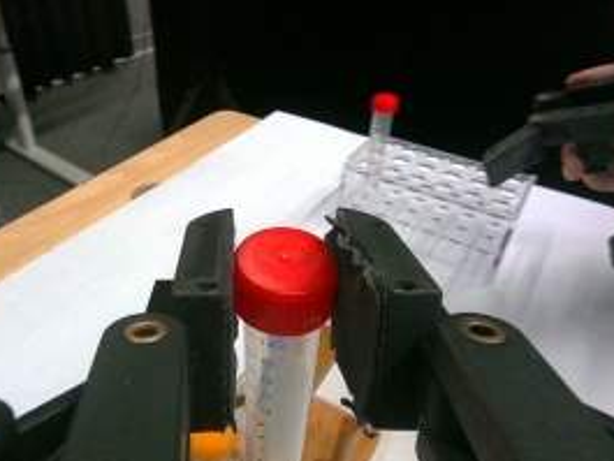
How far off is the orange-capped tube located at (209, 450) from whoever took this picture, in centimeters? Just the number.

18.5

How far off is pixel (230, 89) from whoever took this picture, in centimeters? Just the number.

155.9

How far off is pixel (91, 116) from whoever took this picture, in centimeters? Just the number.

207.0

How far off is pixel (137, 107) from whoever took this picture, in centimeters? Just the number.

216.9

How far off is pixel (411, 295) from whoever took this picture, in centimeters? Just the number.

7.5

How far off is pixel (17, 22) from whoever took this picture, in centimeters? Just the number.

199.4

